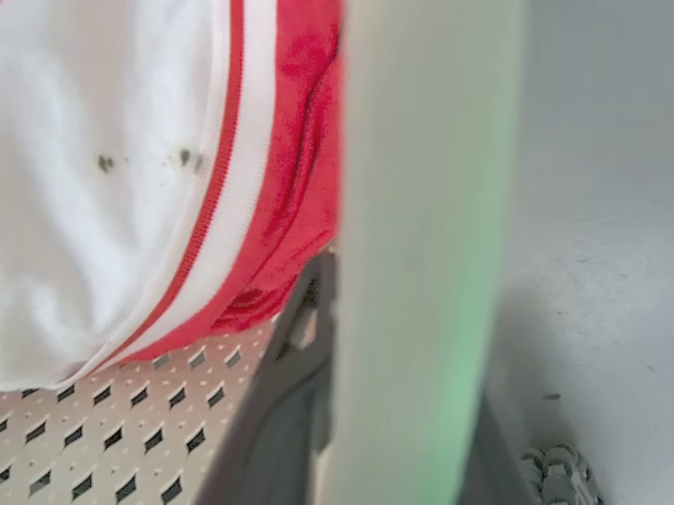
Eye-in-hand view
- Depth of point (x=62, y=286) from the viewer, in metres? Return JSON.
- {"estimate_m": 0.150}
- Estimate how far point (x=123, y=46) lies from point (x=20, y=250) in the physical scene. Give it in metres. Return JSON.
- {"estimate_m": 0.056}
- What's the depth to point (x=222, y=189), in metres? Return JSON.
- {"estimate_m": 0.156}
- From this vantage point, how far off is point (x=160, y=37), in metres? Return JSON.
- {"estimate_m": 0.152}
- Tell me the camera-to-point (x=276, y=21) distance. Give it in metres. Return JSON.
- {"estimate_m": 0.148}
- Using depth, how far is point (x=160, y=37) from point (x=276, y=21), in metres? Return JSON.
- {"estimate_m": 0.030}
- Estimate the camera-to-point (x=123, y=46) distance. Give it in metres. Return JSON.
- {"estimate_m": 0.152}
